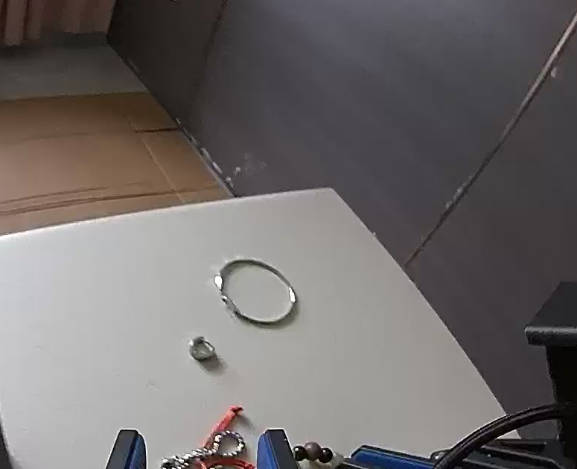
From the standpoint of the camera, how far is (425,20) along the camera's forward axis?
67.9 cm

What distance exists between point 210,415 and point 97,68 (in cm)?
148.3

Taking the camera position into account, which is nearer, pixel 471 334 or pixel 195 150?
pixel 471 334

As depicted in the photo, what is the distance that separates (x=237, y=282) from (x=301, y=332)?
5.1 centimetres

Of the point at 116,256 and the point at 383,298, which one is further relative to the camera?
the point at 383,298

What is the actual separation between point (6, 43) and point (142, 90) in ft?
1.671

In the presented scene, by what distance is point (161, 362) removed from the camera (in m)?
0.223

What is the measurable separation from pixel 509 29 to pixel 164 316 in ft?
2.079

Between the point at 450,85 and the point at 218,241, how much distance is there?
536mm

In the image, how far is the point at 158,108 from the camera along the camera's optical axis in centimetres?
133.0

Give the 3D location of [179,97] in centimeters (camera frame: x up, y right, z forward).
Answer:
(40.4, -29.4, 125.9)

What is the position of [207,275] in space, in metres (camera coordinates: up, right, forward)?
(-0.025, -0.050, 0.281)

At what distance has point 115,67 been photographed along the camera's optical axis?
1448 millimetres

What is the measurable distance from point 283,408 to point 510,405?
570mm

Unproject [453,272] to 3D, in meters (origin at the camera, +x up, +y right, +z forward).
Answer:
(-0.052, 0.268, 0.712)

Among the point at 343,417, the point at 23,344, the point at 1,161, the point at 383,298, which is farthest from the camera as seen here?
the point at 1,161

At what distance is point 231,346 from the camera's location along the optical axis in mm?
249

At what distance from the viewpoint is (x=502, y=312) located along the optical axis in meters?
0.650

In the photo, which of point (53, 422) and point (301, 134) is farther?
point (301, 134)

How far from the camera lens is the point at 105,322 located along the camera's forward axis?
224 mm

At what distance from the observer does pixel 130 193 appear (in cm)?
99.2

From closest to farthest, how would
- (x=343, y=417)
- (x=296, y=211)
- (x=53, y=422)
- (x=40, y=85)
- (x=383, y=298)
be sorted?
(x=53, y=422), (x=343, y=417), (x=383, y=298), (x=296, y=211), (x=40, y=85)

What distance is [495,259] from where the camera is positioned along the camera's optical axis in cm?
65.4
